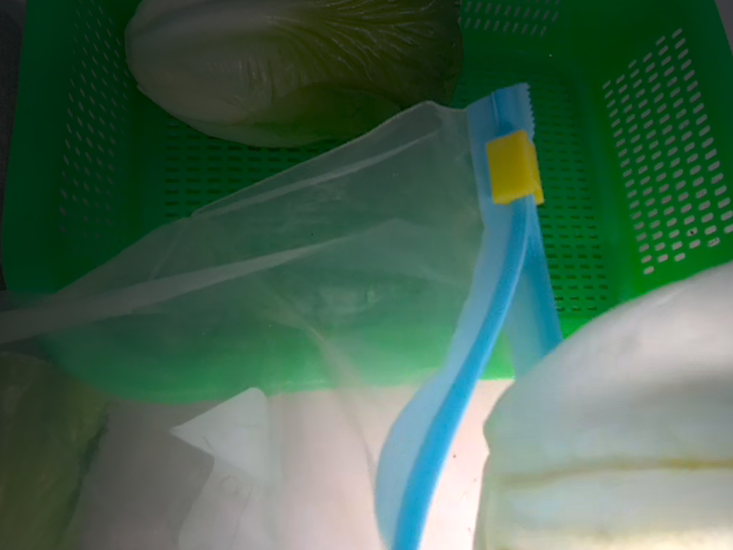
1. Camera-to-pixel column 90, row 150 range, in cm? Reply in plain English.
Estimated at 29.9cm.
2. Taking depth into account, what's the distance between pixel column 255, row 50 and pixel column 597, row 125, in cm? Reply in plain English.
The distance is about 24.1cm.
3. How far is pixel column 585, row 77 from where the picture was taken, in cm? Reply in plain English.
41.9cm, roughly.
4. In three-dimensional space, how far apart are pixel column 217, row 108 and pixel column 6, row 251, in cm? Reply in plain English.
Roughly 12.1cm.
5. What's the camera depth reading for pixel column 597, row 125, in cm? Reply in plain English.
Looks like 41.3cm.
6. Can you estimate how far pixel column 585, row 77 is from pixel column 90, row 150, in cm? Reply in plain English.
About 31.7cm.
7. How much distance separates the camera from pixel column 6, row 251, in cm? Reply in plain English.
It's about 24.4cm away.
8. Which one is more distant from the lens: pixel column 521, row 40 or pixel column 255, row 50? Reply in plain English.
I think pixel column 521, row 40.
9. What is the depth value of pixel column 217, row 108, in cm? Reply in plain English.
Somewhere near 32.1cm.
